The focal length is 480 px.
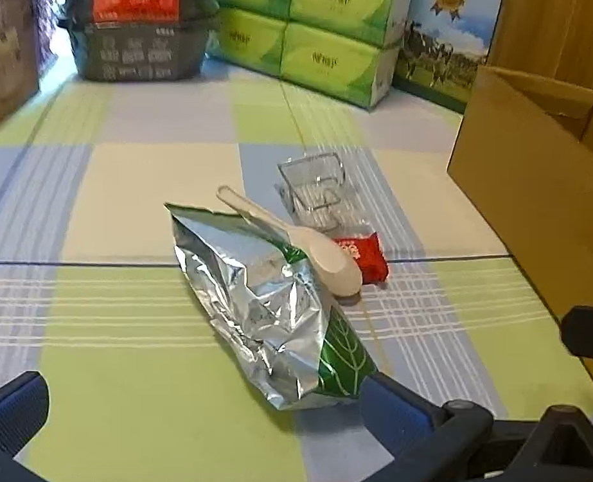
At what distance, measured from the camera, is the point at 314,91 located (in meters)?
0.617

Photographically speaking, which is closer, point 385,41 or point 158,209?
point 158,209

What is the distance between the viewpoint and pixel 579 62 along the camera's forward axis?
86.2cm

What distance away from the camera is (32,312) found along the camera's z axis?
0.277 metres

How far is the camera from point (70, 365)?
0.253 m

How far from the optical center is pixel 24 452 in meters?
0.204

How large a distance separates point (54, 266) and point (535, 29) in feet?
2.971

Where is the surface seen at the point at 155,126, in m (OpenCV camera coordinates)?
(-0.147, -0.123, 0.484)

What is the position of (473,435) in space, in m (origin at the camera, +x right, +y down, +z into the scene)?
(0.036, 0.037, 0.084)

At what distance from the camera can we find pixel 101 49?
51.6 cm

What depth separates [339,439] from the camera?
0.252 m

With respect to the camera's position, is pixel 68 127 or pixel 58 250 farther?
pixel 68 127

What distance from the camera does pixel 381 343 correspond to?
0.315 m

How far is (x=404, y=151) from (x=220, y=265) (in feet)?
1.034

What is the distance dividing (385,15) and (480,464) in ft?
1.754

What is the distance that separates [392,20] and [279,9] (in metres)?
0.146

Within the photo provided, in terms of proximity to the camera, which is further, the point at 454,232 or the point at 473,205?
the point at 473,205

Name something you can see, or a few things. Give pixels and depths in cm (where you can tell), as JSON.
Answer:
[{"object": "little red packet", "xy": [363, 256], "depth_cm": 35.3}, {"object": "clear plastic wrapper", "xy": [311, 192]}, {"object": "shiny silver bag", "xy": [266, 314], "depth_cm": 27.3}, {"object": "pale plastic spoon", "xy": [305, 243], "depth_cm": 34.1}]
